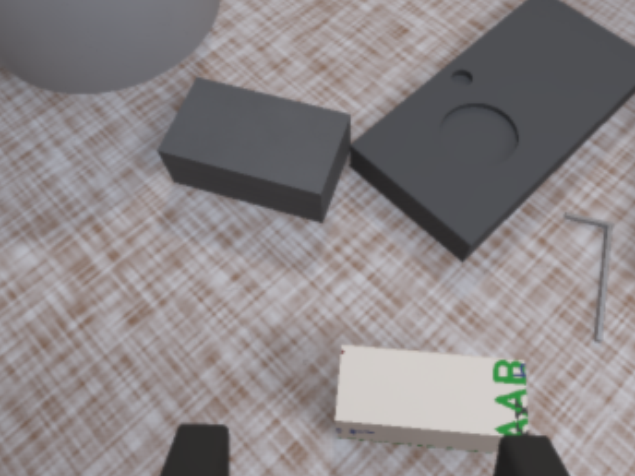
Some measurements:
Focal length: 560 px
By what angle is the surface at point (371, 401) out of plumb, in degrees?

90

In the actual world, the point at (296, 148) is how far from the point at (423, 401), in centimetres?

13.1

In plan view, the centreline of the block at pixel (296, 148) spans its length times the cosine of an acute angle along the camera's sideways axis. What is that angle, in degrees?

18

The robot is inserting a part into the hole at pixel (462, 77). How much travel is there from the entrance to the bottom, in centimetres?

0.4

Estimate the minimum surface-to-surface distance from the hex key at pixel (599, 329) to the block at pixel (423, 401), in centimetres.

5.2

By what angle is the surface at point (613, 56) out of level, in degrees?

0

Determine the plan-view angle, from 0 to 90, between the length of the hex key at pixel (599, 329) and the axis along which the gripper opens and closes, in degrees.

75

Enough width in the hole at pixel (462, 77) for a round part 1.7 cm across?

nope

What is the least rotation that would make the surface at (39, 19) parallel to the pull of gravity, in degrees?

2

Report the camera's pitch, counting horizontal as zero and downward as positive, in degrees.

64

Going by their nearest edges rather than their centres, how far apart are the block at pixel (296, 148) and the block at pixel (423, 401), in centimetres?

7.5

